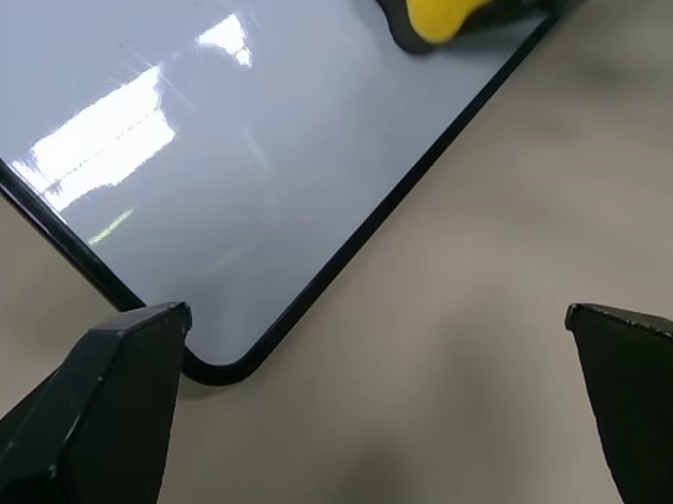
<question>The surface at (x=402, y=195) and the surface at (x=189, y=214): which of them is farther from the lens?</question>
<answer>surface at (x=402, y=195)</answer>
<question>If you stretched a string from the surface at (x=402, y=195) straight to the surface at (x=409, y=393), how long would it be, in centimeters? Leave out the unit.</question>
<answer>6.5</answer>
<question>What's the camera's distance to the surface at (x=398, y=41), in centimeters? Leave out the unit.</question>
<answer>18.8</answer>
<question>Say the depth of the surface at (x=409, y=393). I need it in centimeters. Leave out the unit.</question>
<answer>14.5</answer>
